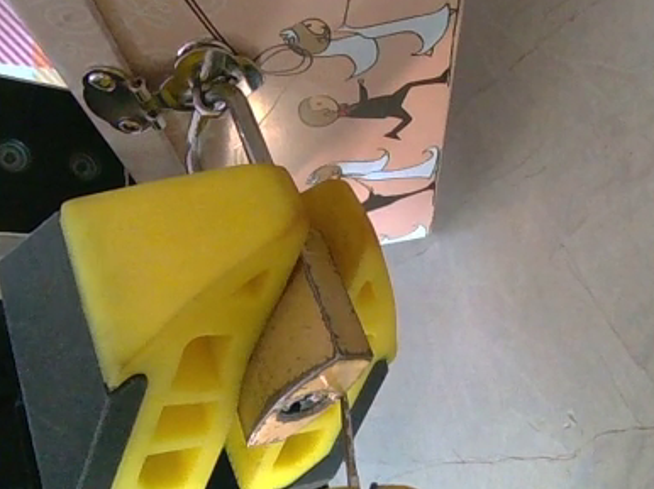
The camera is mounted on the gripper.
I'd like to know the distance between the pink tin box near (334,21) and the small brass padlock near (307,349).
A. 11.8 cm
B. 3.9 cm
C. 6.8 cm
C.
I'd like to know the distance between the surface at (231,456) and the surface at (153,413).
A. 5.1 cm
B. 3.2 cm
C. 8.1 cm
B.
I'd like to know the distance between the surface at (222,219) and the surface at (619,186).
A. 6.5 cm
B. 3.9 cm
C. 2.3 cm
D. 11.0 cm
D.
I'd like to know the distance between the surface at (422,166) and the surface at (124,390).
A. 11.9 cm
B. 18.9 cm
A.
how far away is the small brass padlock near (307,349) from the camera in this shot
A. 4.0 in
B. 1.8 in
A.
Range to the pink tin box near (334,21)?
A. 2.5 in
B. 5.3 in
B.
